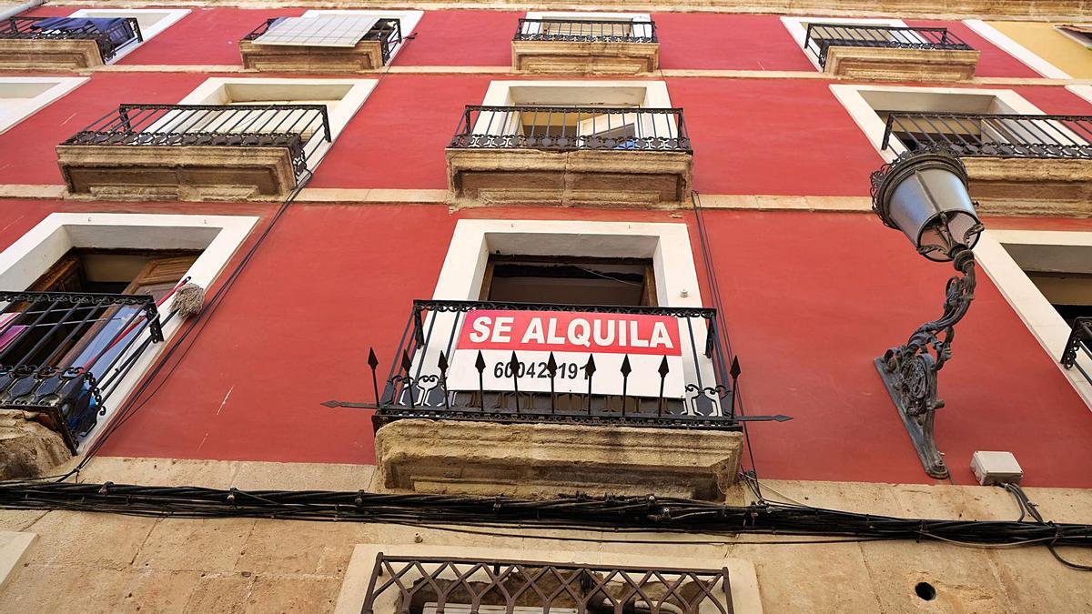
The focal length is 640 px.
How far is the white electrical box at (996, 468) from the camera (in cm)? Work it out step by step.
Endpoints: (970, 468), (1021, 468)
Real size ≈ 31.0 cm
Size in pixels = 1021 − 970 = 51 px
Distance = focal length × real size / size in pixels = 640 × 31.0 / 51 = 389.0 cm
